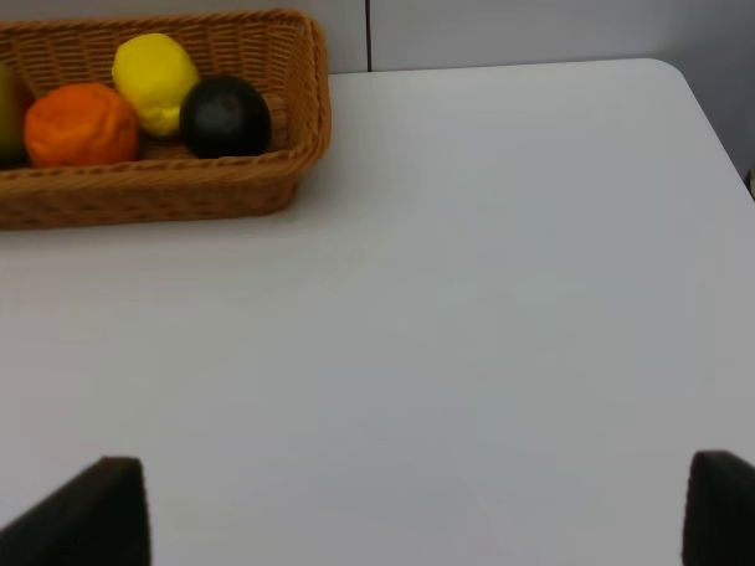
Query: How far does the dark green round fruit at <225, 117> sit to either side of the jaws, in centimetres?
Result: left 11.9
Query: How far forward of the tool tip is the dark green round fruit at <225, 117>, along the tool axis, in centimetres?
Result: 42.2
